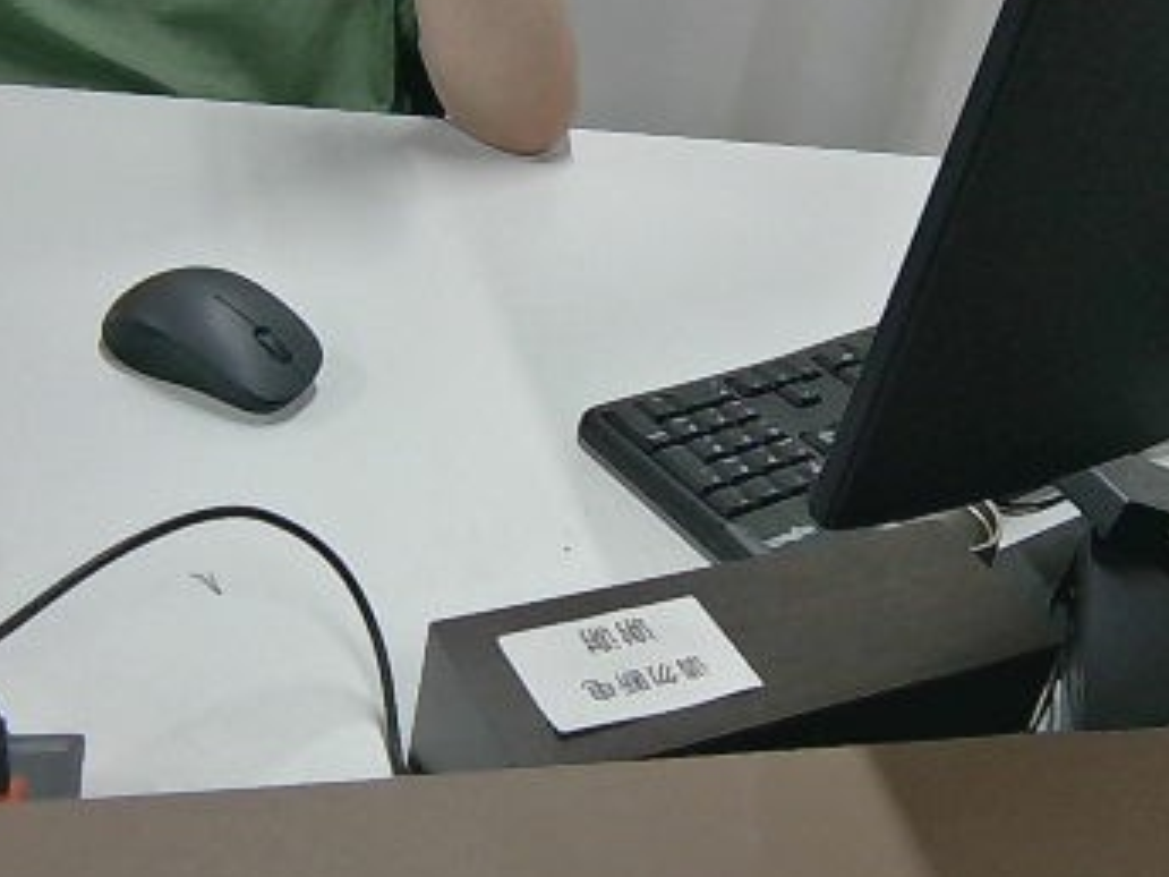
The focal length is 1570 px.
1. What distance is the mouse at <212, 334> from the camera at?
~73.3 centimetres
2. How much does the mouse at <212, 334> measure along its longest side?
~9.9 centimetres
